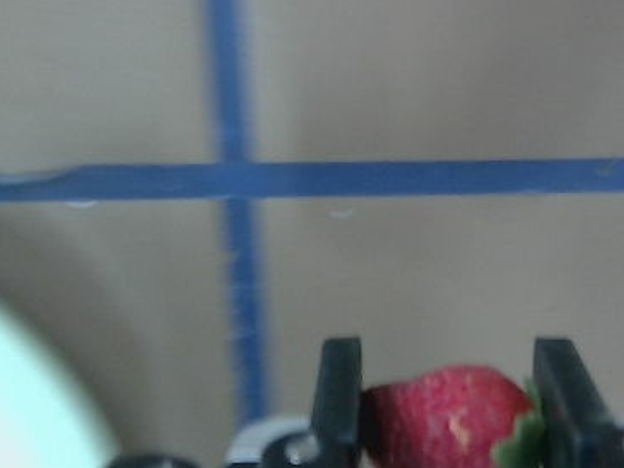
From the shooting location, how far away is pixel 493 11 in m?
0.19

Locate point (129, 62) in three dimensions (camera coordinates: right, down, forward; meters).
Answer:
(-0.044, -0.042, 0.199)

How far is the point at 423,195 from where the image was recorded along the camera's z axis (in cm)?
21.1

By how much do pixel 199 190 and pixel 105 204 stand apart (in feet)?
0.08

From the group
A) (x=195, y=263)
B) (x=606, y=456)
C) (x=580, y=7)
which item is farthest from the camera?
(x=195, y=263)

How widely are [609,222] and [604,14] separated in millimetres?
57

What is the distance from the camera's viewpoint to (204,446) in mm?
237

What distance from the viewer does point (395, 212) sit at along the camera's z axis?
21.2 cm

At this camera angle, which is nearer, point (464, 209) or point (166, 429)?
point (464, 209)

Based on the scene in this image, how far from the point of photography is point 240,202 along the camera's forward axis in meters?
0.21

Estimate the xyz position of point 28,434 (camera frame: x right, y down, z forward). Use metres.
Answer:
(-0.073, 0.052, 0.219)

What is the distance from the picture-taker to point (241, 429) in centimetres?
23.5

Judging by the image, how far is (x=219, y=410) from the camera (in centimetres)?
23.3

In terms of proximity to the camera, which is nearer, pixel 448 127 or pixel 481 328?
pixel 448 127

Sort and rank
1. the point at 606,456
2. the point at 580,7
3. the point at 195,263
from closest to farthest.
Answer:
the point at 606,456 < the point at 580,7 < the point at 195,263

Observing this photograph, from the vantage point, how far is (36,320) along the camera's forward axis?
223 millimetres

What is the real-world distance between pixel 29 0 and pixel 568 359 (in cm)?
14.7

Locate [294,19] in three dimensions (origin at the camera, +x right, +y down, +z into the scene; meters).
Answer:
(-0.004, -0.053, 0.195)

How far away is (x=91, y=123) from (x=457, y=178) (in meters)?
0.09

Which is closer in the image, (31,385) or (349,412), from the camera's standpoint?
(349,412)

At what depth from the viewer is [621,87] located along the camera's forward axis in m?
0.20

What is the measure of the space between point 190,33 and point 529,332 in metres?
0.12

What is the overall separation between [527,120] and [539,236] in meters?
0.03
